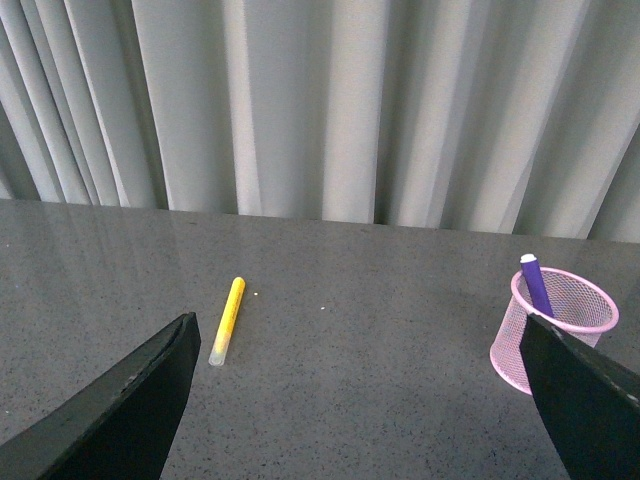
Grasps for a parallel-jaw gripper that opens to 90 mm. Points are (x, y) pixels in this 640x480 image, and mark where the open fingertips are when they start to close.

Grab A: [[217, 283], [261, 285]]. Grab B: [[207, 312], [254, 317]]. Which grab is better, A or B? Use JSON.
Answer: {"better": "B", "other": "off_balance"}

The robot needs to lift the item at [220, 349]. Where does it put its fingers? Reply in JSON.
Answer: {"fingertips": [[214, 318], [245, 320]]}

